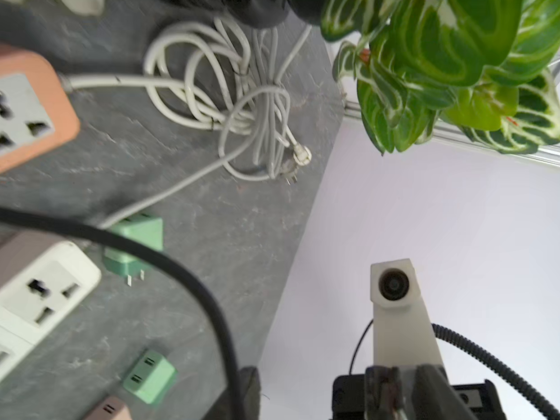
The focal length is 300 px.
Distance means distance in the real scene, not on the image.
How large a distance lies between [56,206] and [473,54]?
27.9 centimetres

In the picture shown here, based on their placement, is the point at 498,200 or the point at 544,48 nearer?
the point at 544,48

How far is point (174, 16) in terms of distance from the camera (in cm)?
28.6

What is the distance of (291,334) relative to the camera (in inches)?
29.51

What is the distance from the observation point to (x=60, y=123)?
20.9 cm

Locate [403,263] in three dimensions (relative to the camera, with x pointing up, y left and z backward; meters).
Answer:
(-0.034, -0.084, -0.194)

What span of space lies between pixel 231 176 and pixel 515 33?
0.360m

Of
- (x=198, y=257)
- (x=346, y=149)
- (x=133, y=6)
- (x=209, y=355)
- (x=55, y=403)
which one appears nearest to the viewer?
(x=133, y=6)

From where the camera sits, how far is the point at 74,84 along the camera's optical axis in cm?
22.5

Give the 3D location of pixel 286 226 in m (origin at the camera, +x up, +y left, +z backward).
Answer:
(-0.031, -0.019, -0.623)

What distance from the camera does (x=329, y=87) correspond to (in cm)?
62.9

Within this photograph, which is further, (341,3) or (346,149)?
(346,149)

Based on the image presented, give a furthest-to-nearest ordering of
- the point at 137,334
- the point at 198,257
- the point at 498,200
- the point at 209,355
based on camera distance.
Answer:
the point at 498,200 → the point at 209,355 → the point at 198,257 → the point at 137,334

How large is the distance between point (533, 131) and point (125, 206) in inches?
12.30

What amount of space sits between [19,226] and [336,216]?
24.44 inches

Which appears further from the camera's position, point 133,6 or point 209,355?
point 209,355

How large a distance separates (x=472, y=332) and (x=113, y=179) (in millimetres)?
704

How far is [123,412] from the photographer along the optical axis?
1.097 feet

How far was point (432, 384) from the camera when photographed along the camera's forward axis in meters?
0.075

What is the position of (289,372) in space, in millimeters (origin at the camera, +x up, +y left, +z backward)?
(-365, -29, -735)

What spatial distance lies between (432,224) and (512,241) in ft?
0.578

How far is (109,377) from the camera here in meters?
0.340

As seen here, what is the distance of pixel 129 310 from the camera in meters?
0.338
